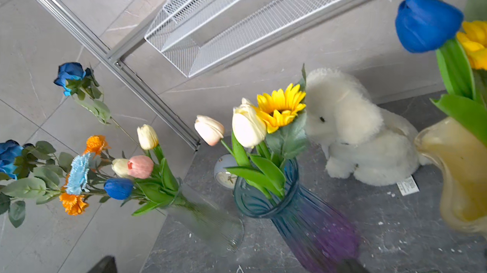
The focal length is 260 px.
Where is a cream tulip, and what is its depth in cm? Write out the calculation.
Pixel: (249, 126)
Edge pixels: (234, 107), (259, 143)
Size in pixels = √((259 − 234)² + (143 − 107)²) = 44 px
True size ≈ 4.6 cm
Distance = focal length × true size / size in pixels = 260 × 4.6 / 44 = 27.2 cm
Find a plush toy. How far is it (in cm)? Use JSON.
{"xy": [365, 138], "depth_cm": 35.8}
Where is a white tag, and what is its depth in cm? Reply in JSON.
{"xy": [406, 185], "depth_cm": 43.3}
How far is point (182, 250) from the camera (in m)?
0.677
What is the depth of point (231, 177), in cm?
64.1
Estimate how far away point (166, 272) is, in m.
0.667
